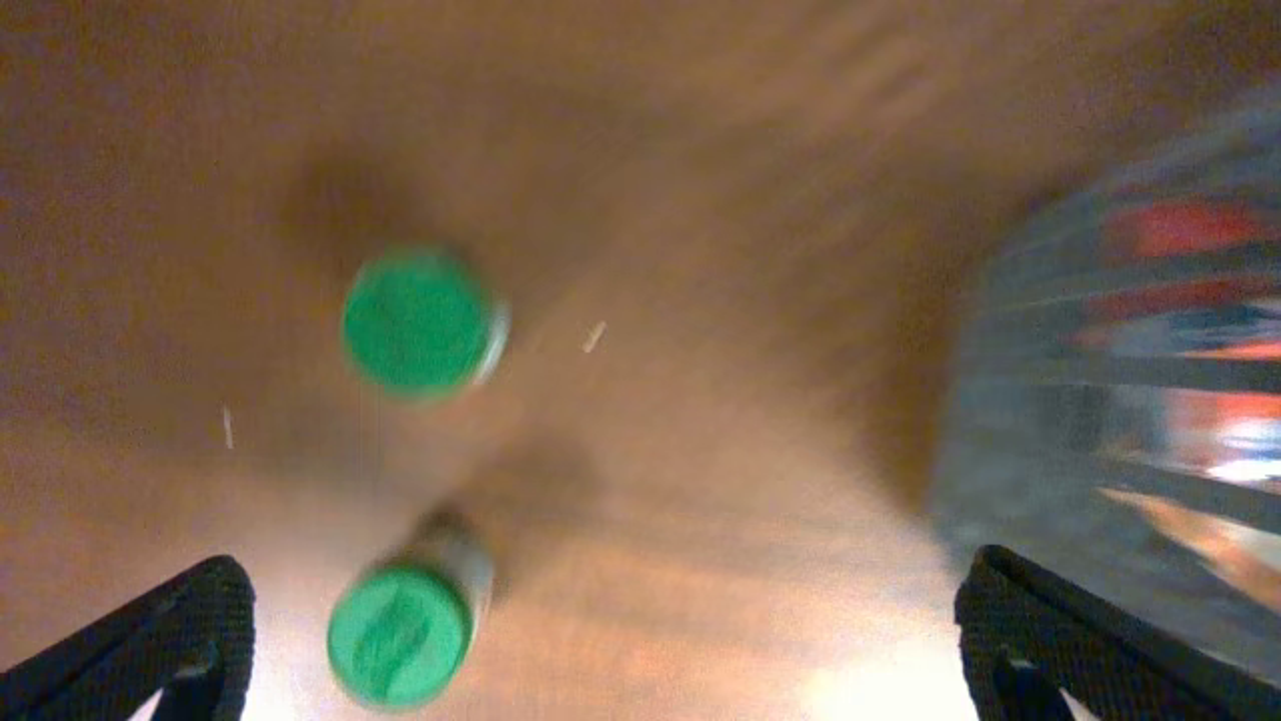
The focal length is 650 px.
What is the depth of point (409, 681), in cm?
31.4
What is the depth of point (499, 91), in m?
0.399
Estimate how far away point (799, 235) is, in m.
0.404
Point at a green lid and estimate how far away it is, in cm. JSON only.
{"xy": [403, 617], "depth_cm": 31.4}
